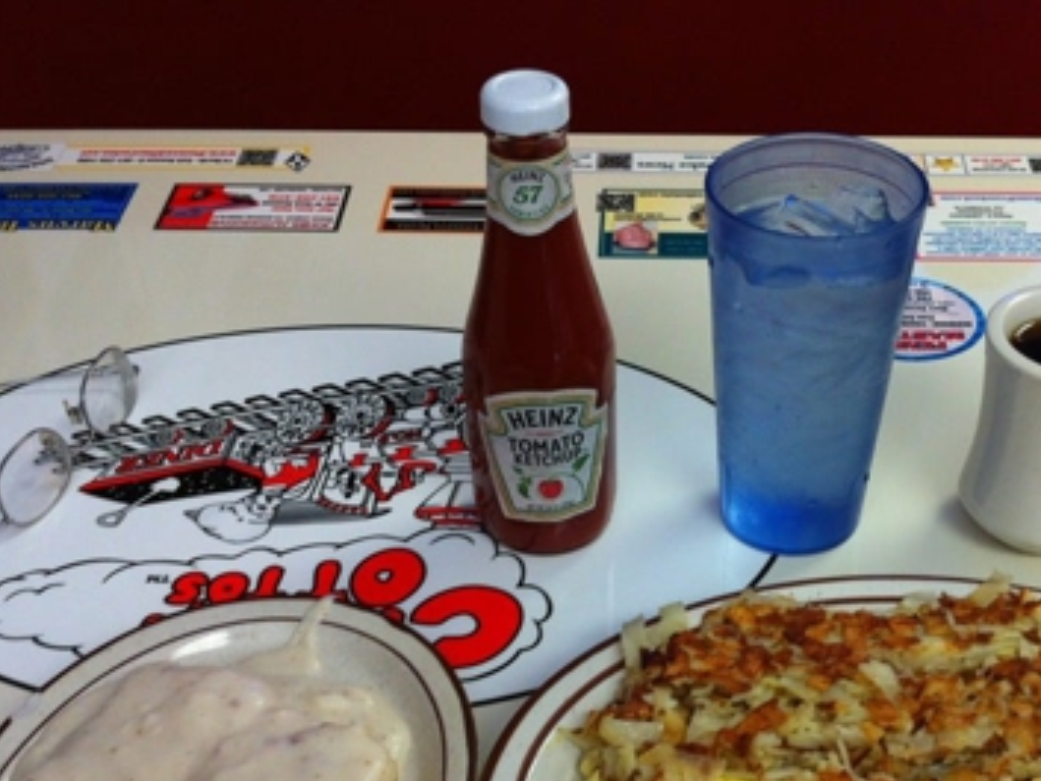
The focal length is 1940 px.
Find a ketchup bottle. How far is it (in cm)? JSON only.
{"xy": [535, 337], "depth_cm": 74.6}
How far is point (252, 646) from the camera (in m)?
0.750
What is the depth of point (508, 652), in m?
0.781
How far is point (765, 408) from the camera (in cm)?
78.1
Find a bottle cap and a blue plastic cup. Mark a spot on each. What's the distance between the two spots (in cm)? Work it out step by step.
Bottle cap: pixel (523, 104), depth ≈ 68.3 cm
Blue plastic cup: pixel (806, 325), depth ≈ 74.6 cm
Offset in the image plane ≈ 12.5 cm
Depth offset = 74.6 - 68.3 = 6.3 cm
Straight-line distance = √(offset in the image plane² + depth offset²) = √(12.5² + 6.3²) = 14.0 cm
